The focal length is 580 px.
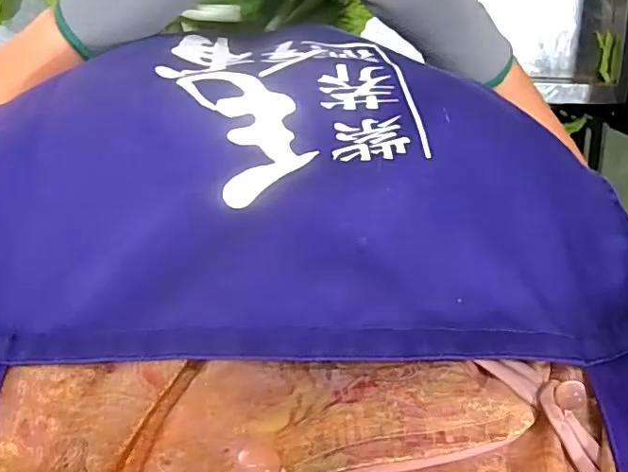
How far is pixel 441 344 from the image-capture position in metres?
0.167

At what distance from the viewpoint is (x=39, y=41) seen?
267 millimetres

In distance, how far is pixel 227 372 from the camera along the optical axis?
0.522 ft

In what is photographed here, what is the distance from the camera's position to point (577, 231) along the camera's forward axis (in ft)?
0.674

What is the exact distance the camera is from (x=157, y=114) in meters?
0.215

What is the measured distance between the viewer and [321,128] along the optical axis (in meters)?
0.225

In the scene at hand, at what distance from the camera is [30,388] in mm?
155
